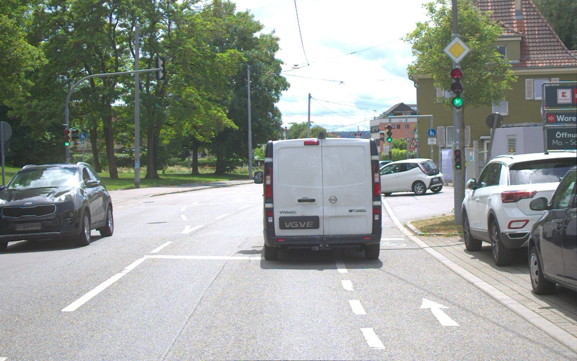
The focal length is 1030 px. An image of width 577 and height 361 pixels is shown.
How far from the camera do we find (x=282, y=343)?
8.81 metres

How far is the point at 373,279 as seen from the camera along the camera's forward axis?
44.5ft

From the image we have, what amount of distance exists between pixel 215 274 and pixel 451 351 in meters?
6.37

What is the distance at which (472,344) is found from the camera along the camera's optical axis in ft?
28.8

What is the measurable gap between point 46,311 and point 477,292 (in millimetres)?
5049

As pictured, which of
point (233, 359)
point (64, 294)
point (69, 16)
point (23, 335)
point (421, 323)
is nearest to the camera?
point (233, 359)

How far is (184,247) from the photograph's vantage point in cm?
1882

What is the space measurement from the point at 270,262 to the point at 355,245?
1488mm

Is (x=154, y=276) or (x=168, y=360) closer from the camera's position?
(x=168, y=360)

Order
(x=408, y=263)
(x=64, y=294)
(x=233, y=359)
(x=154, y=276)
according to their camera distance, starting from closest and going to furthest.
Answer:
1. (x=233, y=359)
2. (x=64, y=294)
3. (x=154, y=276)
4. (x=408, y=263)

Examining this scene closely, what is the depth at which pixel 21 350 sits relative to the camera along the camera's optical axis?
27.3 ft

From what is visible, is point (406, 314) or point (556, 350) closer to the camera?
point (556, 350)

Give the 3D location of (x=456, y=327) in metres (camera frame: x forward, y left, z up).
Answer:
(9.77, -1.61, -1.42)

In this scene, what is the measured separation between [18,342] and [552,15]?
6089cm

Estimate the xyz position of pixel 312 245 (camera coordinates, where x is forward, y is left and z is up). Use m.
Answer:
(15.42, -0.40, -1.02)

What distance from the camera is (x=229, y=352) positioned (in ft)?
27.8

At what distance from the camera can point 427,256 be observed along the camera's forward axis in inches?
669

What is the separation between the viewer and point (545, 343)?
887cm

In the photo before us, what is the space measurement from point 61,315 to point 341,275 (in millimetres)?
4943

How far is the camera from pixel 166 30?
247 ft

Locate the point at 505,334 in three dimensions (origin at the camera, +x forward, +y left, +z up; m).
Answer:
(9.32, -1.98, -1.41)

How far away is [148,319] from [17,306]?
1.91m
